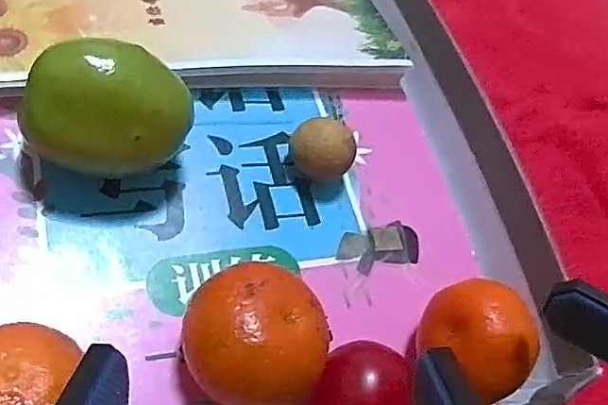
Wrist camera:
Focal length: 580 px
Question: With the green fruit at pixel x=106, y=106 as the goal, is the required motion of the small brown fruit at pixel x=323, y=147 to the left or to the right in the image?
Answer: left

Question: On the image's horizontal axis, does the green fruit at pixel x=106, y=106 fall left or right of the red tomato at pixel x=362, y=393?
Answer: left

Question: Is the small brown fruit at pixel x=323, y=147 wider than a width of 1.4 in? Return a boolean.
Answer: False

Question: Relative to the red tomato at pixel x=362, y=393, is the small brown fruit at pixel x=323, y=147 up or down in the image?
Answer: up

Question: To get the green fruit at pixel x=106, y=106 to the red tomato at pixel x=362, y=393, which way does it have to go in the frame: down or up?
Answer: down

